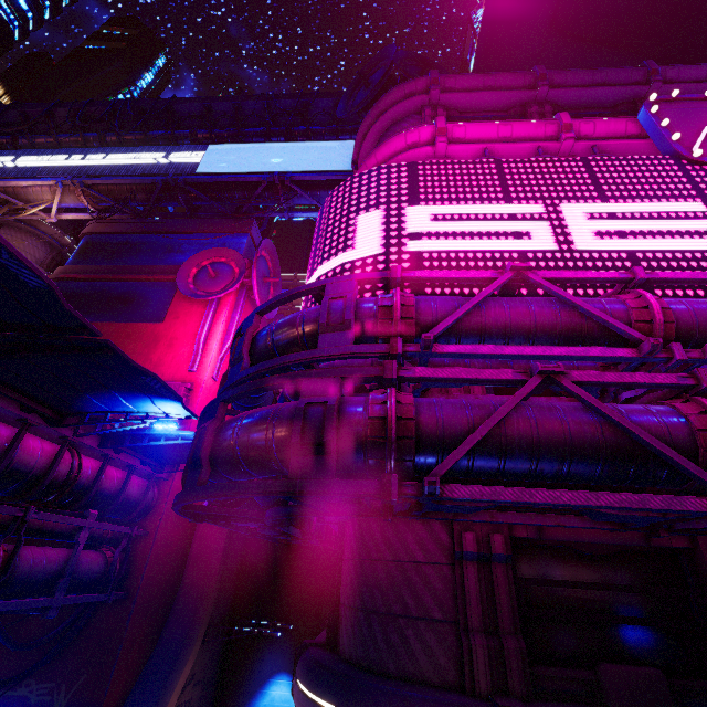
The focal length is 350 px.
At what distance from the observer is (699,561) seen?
24.1 ft

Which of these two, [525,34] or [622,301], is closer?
[622,301]

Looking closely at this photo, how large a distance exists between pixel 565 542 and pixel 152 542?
606 inches

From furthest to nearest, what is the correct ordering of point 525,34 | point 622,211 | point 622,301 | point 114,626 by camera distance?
point 525,34
point 114,626
point 622,211
point 622,301

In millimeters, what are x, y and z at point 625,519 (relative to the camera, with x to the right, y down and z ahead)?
(4492, 2743, 5832)

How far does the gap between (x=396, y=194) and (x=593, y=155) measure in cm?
870

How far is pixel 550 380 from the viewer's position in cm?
575

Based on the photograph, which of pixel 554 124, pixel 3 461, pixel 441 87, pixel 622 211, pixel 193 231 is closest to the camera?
pixel 3 461

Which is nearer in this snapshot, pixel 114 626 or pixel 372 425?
pixel 372 425

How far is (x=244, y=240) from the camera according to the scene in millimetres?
25219

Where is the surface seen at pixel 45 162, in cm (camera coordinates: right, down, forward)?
(-2452, -1519, 2817)

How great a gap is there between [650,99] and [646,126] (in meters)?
1.35

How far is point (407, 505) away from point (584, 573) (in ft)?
16.1

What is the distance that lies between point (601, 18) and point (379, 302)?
48609 mm

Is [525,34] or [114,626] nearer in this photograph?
[114,626]

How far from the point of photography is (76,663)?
12.9 m

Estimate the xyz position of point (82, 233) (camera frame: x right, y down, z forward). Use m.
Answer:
(-20.43, -9.03, 26.62)

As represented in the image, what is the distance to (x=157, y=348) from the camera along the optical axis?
2019 centimetres

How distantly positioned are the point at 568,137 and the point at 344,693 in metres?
19.0

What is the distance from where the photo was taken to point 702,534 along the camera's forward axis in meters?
6.46

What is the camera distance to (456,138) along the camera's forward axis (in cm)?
1500

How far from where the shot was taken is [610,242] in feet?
32.4

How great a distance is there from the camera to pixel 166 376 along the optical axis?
1917 centimetres
